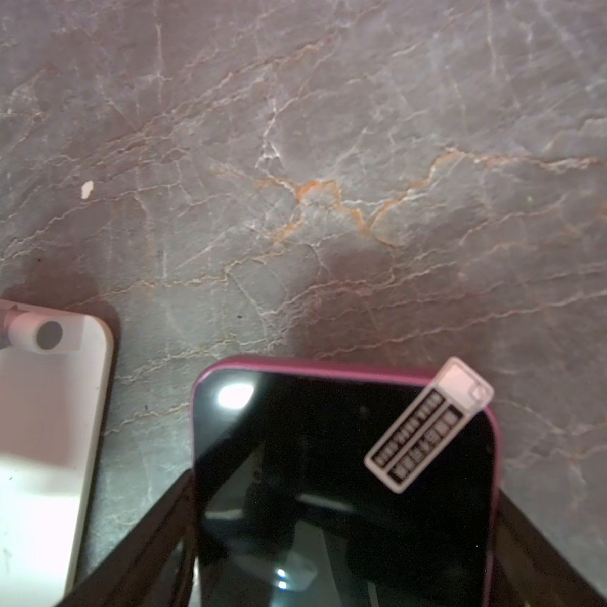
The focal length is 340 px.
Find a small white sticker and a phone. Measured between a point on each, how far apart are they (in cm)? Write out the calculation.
Small white sticker: pixel (427, 425), depth ≈ 7.1 cm
Phone: pixel (346, 488), depth ≈ 7.5 cm
Offset across the image ≈ 2.2 cm
Depth offset = 7.5 - 7.1 = 0.4 cm
Total distance = sqrt(offset across the image^2 + depth offset^2) = sqrt(2.2^2 + 0.4^2) = 2.2 cm
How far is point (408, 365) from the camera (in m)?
0.111
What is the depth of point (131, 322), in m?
0.131
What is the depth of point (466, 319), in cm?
11.0
